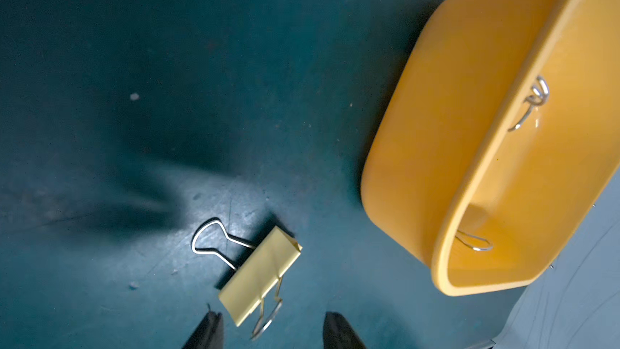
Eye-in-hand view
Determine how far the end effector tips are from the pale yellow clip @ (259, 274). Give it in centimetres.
4.1

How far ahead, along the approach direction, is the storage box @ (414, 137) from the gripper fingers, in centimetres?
5.4

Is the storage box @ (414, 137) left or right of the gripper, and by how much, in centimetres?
right 6.9

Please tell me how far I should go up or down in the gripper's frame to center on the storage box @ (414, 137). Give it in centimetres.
up 5.6

